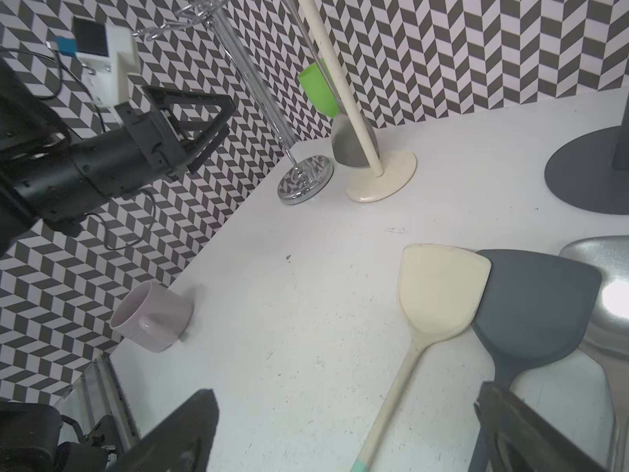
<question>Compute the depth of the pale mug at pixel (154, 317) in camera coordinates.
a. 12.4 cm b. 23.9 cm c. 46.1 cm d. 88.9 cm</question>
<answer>c</answer>
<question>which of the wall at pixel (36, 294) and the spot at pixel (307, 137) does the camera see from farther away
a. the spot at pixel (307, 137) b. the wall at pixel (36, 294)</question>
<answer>a</answer>
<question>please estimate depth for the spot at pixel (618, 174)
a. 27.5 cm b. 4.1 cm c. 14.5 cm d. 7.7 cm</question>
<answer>a</answer>
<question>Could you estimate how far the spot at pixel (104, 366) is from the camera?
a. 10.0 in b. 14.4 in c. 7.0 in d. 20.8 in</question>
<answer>d</answer>
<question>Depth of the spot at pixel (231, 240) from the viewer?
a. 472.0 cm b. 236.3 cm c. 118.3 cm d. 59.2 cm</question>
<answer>d</answer>
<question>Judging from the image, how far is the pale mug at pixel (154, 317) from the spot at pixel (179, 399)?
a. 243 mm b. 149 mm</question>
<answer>b</answer>
